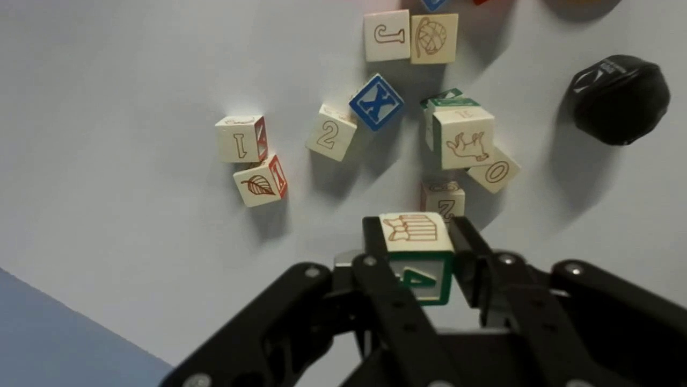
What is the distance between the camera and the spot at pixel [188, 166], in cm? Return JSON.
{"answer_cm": 33.8}
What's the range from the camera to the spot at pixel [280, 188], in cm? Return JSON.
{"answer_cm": 31.6}
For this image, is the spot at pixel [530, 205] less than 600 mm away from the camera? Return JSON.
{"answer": true}
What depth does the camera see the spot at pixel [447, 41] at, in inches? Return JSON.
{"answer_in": 10.2}
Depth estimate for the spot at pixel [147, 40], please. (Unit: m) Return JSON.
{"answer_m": 0.299}
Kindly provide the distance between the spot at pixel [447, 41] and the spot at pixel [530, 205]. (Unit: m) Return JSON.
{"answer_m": 0.164}
